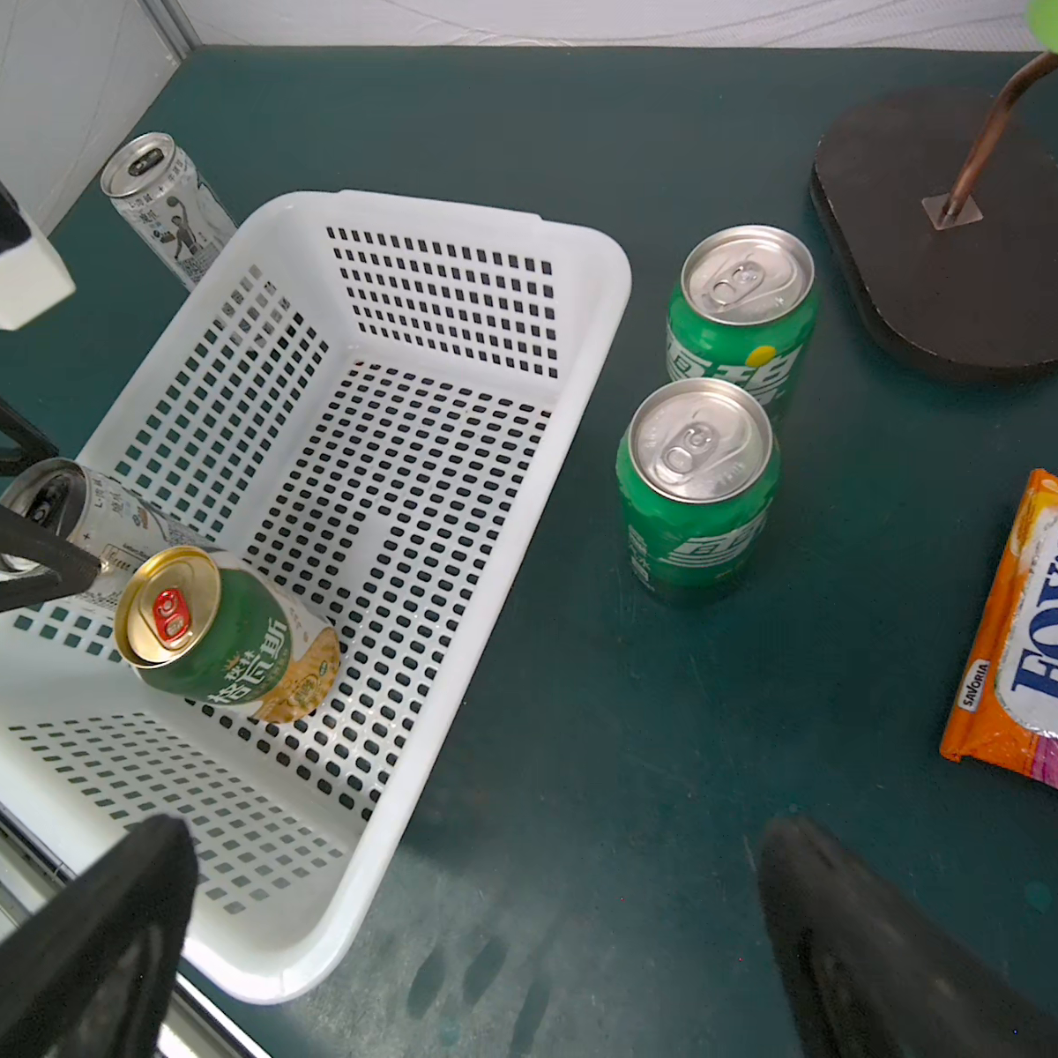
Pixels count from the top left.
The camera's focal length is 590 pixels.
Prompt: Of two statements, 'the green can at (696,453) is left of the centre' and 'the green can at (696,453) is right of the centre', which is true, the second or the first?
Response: the second

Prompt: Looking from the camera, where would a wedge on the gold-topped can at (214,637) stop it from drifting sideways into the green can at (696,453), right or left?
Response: right

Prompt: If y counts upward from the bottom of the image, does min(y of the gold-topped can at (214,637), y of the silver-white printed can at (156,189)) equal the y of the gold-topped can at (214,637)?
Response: yes

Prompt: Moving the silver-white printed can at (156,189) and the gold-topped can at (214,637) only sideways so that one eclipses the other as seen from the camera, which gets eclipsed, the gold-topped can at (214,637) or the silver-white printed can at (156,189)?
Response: the silver-white printed can

